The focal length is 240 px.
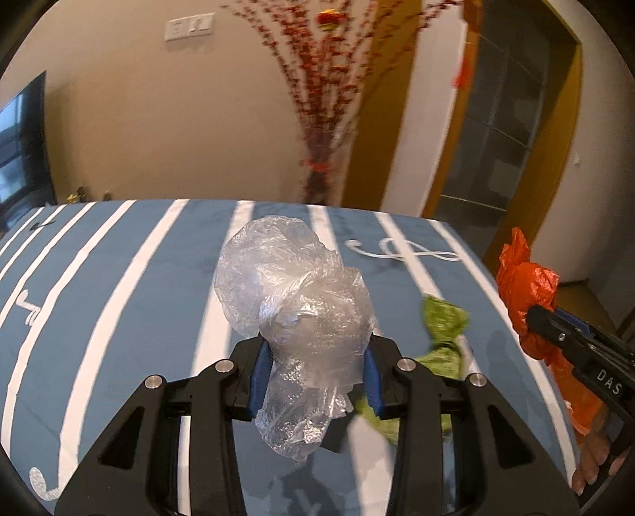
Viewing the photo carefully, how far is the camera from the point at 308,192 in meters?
0.548

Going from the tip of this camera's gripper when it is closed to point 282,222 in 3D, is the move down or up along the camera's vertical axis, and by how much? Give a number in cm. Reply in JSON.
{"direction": "up", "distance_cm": 5.2}

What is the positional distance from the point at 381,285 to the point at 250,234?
23.1 centimetres

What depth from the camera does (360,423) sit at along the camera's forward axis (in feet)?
0.537

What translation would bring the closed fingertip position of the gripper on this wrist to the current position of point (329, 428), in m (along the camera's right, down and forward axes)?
(0.010, 0.099, 0.027)

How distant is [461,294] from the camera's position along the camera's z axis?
31.1 centimetres

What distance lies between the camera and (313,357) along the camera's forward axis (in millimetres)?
90

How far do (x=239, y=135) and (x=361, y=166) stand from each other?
44.1cm

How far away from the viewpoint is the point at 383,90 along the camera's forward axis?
64.3 centimetres

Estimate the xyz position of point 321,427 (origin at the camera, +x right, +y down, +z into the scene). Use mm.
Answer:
(2, 78, 93)

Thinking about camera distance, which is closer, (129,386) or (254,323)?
(254,323)

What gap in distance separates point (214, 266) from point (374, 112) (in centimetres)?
71.5

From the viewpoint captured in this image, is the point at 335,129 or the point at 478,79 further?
the point at 478,79

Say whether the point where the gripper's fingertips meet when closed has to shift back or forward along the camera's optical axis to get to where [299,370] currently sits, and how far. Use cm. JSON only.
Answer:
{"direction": "back", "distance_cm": 3.9}

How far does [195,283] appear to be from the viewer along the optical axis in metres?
0.258

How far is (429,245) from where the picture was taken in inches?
16.02

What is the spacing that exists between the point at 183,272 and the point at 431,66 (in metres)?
0.951

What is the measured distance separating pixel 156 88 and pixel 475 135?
5.021 feet

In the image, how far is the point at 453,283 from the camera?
0.328m

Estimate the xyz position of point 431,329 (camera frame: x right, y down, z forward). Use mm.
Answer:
(129, 81, 246)

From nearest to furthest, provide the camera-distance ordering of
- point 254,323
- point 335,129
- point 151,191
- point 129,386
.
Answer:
1. point 254,323
2. point 129,386
3. point 335,129
4. point 151,191

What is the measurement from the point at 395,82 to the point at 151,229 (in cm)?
80.6

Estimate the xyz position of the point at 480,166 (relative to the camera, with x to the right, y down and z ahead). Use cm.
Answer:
(99.3, -55.0, 116.3)

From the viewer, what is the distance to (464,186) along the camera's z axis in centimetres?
124.5

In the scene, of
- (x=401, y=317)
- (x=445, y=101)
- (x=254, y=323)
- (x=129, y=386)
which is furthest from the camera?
(x=445, y=101)

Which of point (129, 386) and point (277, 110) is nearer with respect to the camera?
point (129, 386)

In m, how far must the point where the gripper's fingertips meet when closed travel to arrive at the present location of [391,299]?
0.182
